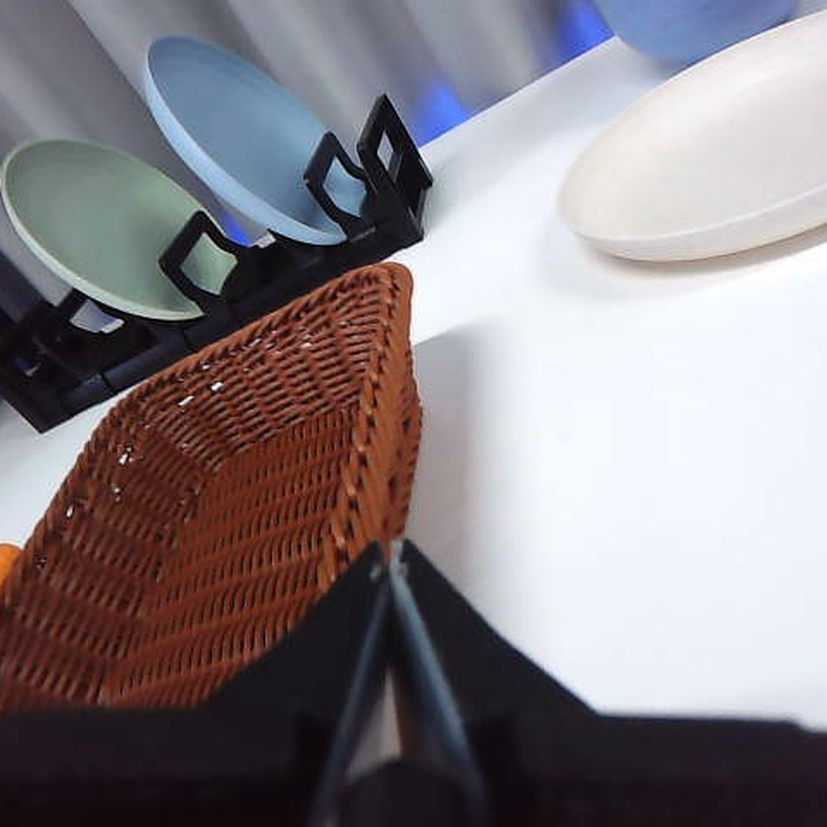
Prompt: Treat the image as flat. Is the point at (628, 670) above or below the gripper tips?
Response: Below

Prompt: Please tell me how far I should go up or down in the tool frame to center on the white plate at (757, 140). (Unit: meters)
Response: Up 0.057 m

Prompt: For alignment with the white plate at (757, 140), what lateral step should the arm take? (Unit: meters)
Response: Right 0.192 m

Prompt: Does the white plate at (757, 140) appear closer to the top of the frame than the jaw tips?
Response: Yes

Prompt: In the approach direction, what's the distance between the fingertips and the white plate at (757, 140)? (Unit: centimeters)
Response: Approximately 31.6 cm

